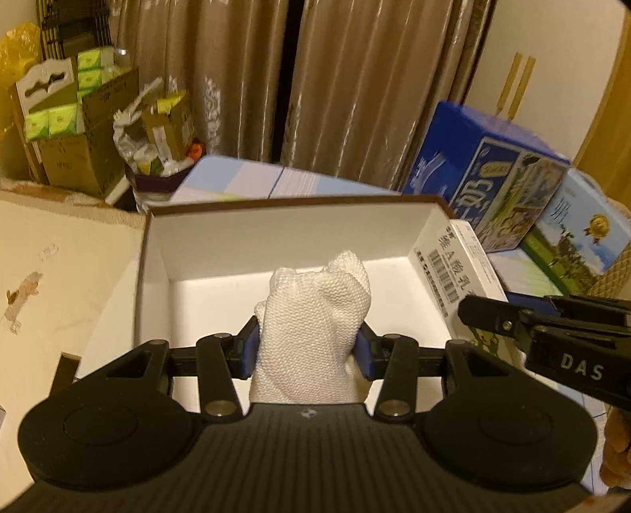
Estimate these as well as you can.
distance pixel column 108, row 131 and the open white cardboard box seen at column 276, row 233 It's about 90.1 cm.
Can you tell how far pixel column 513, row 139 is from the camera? Looks like 29.4 cm.
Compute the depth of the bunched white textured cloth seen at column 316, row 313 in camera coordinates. Maybe 12.6 cm.
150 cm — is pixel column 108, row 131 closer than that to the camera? Yes.
